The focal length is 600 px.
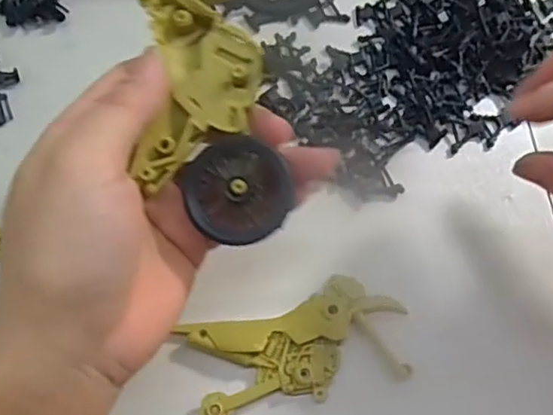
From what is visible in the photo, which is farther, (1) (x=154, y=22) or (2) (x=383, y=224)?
(2) (x=383, y=224)

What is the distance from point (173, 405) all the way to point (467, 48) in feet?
0.762

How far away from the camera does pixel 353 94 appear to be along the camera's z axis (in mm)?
315

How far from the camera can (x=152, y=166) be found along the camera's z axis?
0.684 feet

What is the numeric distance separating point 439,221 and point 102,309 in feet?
0.573

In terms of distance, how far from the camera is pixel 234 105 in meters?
0.213

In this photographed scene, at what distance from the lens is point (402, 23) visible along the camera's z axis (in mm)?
327

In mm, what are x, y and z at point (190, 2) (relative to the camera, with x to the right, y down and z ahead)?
(-31, -75, 219)

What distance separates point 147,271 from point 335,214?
119mm

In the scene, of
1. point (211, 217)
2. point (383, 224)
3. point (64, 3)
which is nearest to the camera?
point (211, 217)

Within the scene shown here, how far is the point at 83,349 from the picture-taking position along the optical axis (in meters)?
0.175

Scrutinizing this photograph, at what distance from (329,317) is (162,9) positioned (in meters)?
0.145

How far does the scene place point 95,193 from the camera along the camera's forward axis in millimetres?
176

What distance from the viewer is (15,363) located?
0.552ft

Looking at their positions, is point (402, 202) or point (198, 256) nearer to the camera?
point (198, 256)

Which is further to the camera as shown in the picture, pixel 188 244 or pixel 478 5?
pixel 478 5

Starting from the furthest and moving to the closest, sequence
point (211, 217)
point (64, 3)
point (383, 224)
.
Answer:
point (64, 3), point (383, 224), point (211, 217)

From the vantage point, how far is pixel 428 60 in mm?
320

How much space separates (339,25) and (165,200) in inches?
6.56

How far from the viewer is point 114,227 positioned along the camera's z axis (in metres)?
0.180

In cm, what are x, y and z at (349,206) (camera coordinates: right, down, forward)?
(3.6, 0.0, 29.7)

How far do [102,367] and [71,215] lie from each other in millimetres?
50

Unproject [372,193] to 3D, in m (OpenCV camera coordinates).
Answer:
(0.047, -0.007, 0.297)
